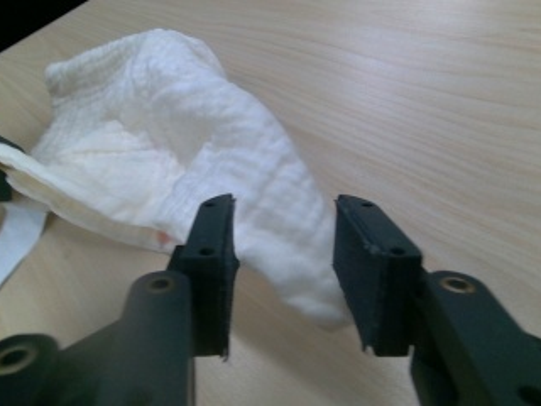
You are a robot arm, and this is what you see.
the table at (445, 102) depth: 0.20 m
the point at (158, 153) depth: 0.20 m
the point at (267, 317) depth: 0.15 m
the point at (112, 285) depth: 0.18 m
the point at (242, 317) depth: 0.15 m
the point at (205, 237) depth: 0.08 m
